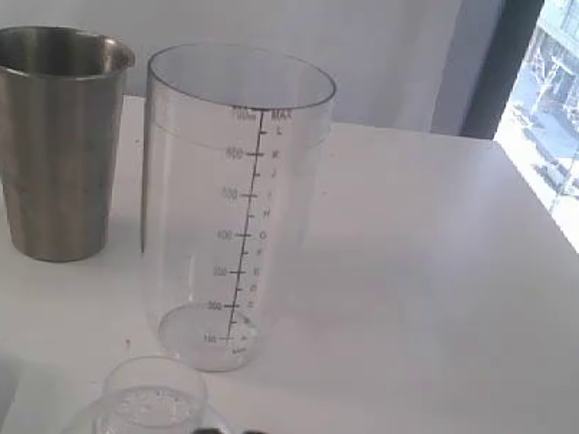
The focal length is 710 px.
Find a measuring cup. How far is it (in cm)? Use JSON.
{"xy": [236, 114], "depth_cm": 27.9}
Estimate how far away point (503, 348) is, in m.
0.44
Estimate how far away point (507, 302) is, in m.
0.48
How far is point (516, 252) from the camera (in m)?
0.54
